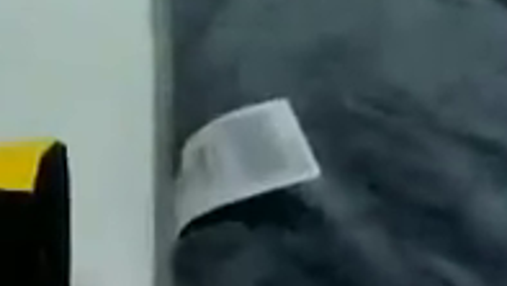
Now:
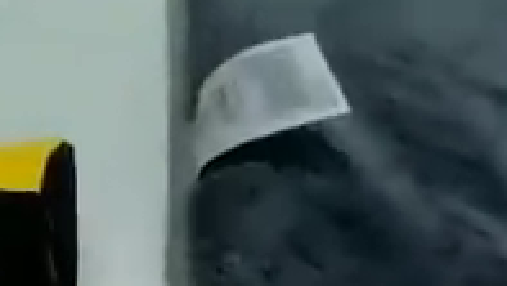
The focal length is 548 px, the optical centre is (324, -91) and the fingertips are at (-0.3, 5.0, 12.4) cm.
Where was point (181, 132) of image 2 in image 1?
[164, 185]
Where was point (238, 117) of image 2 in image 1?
[216, 179]
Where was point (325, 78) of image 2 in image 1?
[299, 142]
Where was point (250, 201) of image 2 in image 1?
[228, 255]
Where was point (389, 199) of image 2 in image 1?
[362, 252]
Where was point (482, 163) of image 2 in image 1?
[453, 214]
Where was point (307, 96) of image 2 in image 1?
[283, 160]
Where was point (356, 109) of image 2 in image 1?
[328, 171]
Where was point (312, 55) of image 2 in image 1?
[288, 120]
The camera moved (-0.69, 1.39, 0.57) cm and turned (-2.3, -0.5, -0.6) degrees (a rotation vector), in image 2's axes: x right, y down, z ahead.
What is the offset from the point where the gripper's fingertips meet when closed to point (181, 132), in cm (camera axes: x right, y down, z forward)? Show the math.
Same point in image 1: (164, 185)
Lens distortion: too large to triangulate
Depth by eye ≈ 15.1 cm
Right of the camera ≈ -4.3 cm
Down from the camera ≈ 6.7 cm
From the fingertips = (right, down, depth) - fingertips = (-4.3, 6.7, 15.1) - (-0.3, 5.0, 12.4) = (-4.0, 1.7, 2.7) cm
Between the fingers? no
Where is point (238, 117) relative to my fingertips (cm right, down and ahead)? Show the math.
Same point in image 1: (216, 179)
Lens distortion: too large to triangulate
Depth by eye ≈ 13.2 cm
Right of the camera ≈ -2.2 cm
Down from the camera ≈ 5.3 cm
From the fingertips = (right, down, depth) - fingertips = (-2.2, 5.3, 13.2) - (-0.3, 5.0, 12.4) = (-1.9, 0.3, 0.8) cm
Between the fingers? maybe
